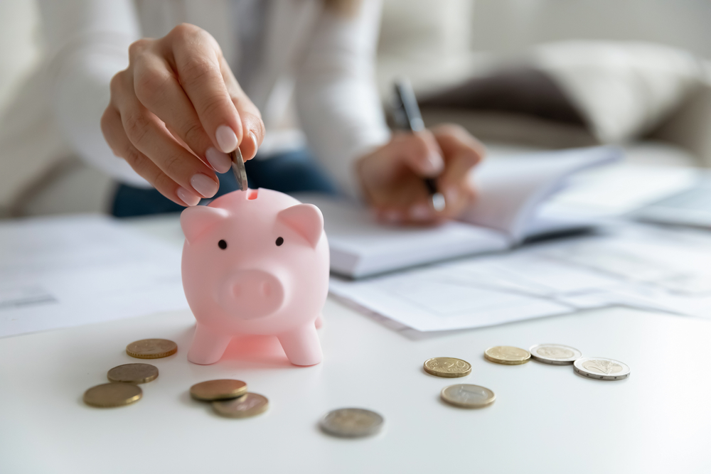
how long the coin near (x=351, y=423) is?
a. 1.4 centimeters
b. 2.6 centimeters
b
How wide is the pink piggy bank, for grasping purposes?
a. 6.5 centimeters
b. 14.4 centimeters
a
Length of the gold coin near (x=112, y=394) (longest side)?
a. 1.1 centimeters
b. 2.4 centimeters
b
